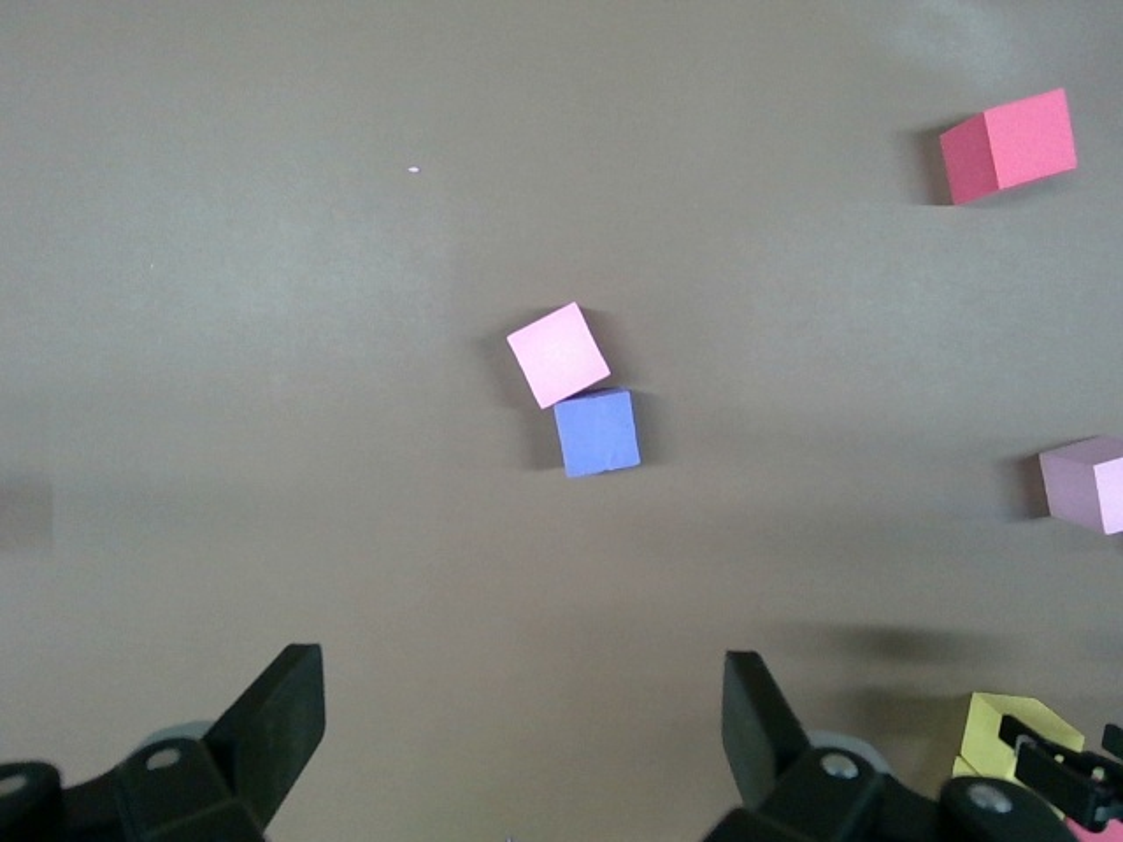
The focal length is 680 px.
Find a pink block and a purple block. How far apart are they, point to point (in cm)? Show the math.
Pink block: pixel (555, 349), depth ≈ 52.0 cm
Purple block: pixel (593, 421), depth ≈ 52.8 cm
Gap in the image plane ≈ 6.2 cm
Depth gap = 52.8 - 52.0 = 0.8 cm
Straight-line distance = √(gap in the image plane² + depth gap²) = √(6.2² + 0.8²) = 6.3 cm
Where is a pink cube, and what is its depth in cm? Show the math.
Location: (1015, 144)
Edges: (996, 107), (1020, 185)
Size in pixels = √((1020 - 996)² + (185 - 107)²) = 82 px
Actual size ≈ 6.1 cm
Depth = focal length × actual size / size in pixels = 680 × 6.1 / 82 = 50.6 cm
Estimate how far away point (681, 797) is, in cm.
63.4
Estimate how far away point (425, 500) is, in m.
0.60
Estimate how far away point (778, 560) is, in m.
0.61
